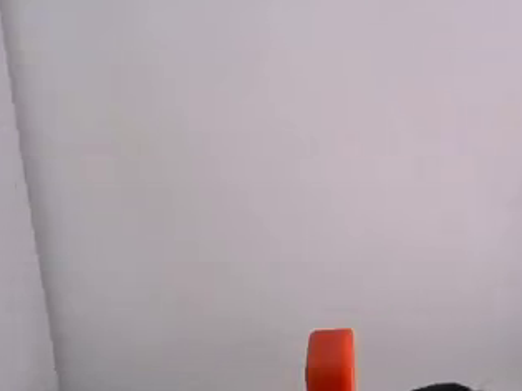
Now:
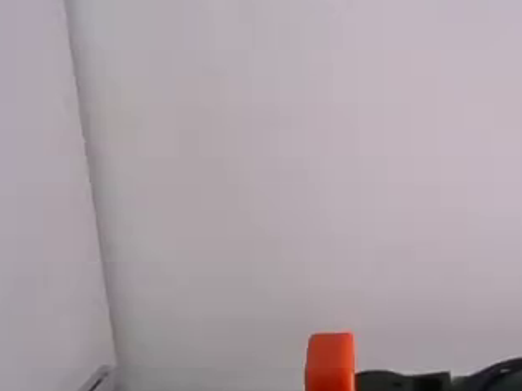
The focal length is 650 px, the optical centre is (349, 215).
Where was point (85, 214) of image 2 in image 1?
[25, 241]
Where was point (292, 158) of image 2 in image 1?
[235, 182]
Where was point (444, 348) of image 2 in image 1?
[391, 368]
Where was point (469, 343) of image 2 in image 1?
[415, 362]
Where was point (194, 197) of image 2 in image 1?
[138, 223]
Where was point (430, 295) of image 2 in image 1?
[374, 316]
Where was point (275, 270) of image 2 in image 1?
[221, 294]
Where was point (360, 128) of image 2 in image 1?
[302, 152]
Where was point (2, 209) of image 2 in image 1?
out of view
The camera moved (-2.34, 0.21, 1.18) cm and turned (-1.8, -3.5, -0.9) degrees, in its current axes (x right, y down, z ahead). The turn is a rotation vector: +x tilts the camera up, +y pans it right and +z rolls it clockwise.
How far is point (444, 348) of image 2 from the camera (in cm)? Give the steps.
In image 1: (391, 368)
Lens distortion: small
With the camera's turn undone = (391, 368) rotated by (1.8, 3.5, 0.9) degrees = (428, 348)
Parallax in x = 428 - 444 = -16 px
Pixels from centre = 428 - 349 = 79 px
Depth = (focal length · move right - pixels from centre · move ahead) / parallax = (650 · (-2.34) - 79 · 1.18) / (-16) = (-1521 - 93.22) / (-16) = -1614.22 / (-16) = 100.9 cm
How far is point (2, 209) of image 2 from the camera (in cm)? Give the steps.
In image 1: out of view, so can't triangulate
Estimated depth ≈ 76.1 cm
